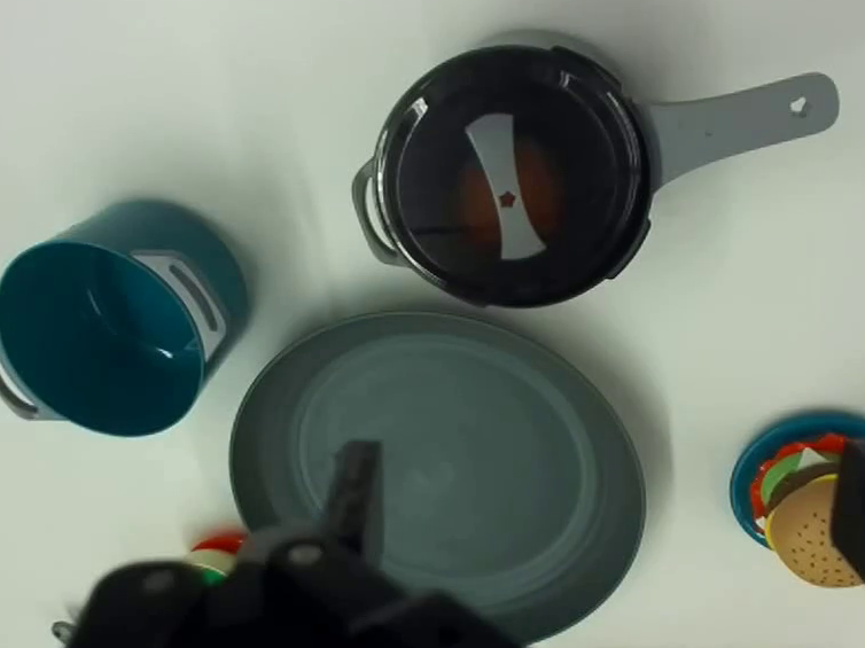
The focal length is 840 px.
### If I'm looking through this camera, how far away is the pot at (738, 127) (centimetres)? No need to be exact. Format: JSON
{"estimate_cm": 34}

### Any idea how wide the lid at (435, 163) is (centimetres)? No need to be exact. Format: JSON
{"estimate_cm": 11}

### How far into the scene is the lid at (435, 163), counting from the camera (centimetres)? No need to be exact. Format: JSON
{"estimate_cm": 35}

